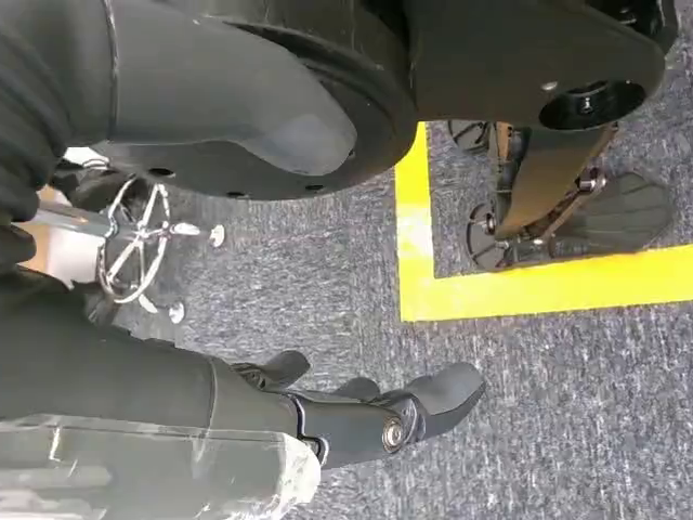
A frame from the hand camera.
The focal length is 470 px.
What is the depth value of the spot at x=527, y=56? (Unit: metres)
0.185
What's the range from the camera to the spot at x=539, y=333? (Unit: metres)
0.571
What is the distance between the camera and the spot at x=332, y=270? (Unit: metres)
0.784
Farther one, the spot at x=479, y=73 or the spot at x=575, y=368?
spot at x=575, y=368
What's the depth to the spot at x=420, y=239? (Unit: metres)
0.693
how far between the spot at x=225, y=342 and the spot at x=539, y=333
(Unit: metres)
0.595
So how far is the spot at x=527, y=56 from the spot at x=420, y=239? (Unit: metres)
0.512
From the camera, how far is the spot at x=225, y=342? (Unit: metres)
0.922
